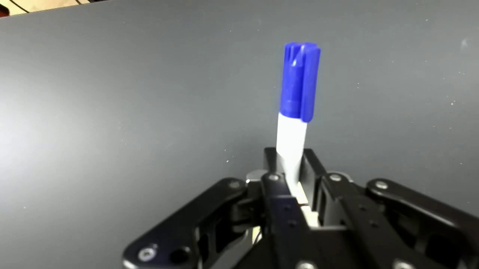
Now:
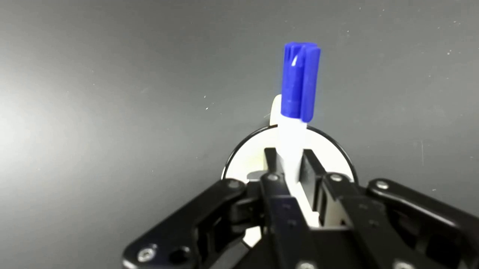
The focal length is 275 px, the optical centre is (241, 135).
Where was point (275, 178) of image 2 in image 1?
on the gripper
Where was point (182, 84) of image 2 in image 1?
[204, 138]
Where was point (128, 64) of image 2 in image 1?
[152, 120]
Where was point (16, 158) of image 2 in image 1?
[57, 210]
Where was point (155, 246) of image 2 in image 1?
on the gripper
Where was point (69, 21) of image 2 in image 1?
[94, 78]
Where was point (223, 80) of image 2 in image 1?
[242, 133]
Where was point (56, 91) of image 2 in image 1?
[88, 147]
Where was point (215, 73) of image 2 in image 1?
[234, 127]
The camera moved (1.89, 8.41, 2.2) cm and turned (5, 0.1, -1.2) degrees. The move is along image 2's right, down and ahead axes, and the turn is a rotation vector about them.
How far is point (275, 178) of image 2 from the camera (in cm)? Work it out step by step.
In image 1: it moves with the camera, so can't triangulate
Depth by eye ≈ 12.7 cm
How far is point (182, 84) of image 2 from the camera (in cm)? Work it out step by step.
In image 1: (204, 138)
Lens distortion: small
With the camera's turn undone = (204, 138) rotated by (-5, -0.1, 1.2) degrees = (203, 161)
Disparity in y = 161 − 84 = 77 px
Pixels from centre = 161 − 135 = 26 px
Depth = (focal length × move down − pixels from centre × move ahead) / disparity = (275 × 8.41 − 26 × 2.2) / 77 = (2312.75 − 57.2) / 77 = 2255.55 / 77 = 29.3 cm
